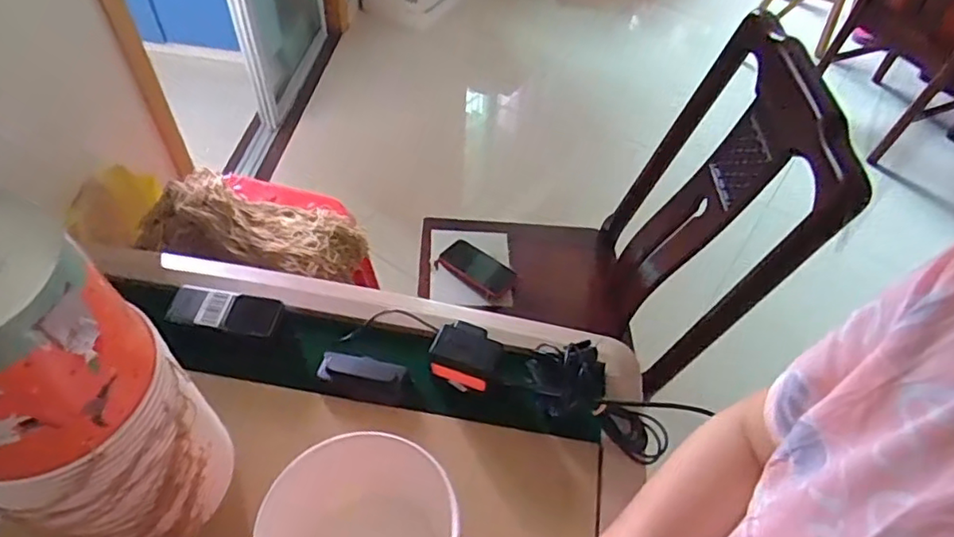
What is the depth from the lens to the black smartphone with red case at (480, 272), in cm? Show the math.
Edges: (444, 249), (511, 296)
Physical span across the line of sight ≈ 16.9 cm
Span in pixels = sqrt((511 - 444)^2 + (296 - 249)^2) = 82 px
Focal length ≈ 600 px
Depth = focal length * physical span / span in pixels = 600 * 16.9 / 82 = 123.7 cm
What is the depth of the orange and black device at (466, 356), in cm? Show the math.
Edges: (432, 342), (496, 375)
Physical span across the line of sight ≈ 8.3 cm
Span in pixels = sqrt((496 - 432)^2 + (375 - 342)^2) = 72 px
Depth = focal length * physical span / span in pixels = 600 * 8.3 / 72 = 69.2 cm
